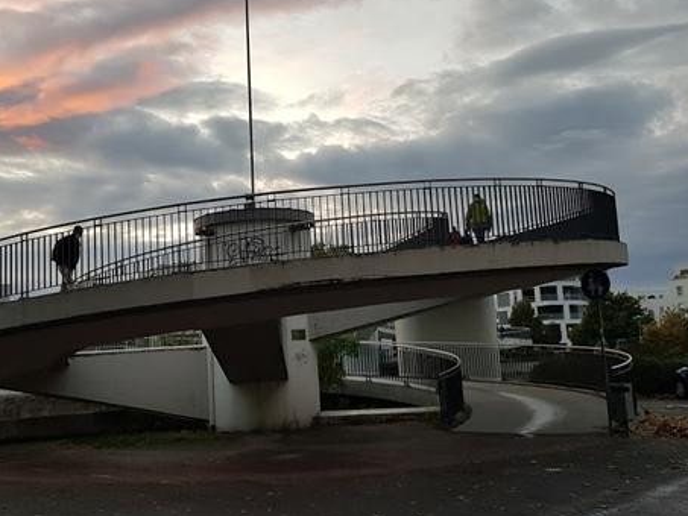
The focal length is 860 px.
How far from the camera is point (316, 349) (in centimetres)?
2262

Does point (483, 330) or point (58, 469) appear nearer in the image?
point (58, 469)

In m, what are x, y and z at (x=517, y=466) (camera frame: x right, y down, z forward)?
(2.52, 3.06, 12.93)

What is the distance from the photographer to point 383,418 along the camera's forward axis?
21212mm

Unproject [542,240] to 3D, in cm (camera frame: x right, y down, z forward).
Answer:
(354, -31, 1578)

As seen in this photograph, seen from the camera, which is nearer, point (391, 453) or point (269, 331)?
point (391, 453)

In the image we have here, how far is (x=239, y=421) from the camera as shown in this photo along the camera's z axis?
21.5 m

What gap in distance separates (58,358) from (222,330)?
13.7ft

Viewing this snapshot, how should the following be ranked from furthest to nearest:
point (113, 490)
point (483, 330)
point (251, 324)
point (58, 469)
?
point (483, 330) → point (251, 324) → point (58, 469) → point (113, 490)

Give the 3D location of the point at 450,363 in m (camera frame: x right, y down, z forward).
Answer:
(2.76, 2.76, 22.89)

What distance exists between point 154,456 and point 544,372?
14044 mm

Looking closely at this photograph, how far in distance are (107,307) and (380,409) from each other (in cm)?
1120

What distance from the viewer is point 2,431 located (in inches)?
834

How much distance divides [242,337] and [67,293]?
16.0 ft

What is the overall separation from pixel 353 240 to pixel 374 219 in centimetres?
55

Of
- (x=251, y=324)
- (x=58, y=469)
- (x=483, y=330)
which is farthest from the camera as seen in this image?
(x=483, y=330)

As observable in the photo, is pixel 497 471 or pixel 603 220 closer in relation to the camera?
pixel 497 471

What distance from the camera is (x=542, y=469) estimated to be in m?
12.5

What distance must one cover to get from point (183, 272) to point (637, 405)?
11373mm

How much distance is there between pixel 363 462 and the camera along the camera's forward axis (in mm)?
14324

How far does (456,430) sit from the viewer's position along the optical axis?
18432 millimetres

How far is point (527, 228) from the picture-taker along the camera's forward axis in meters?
15.9

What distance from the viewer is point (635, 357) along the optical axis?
26.4 meters
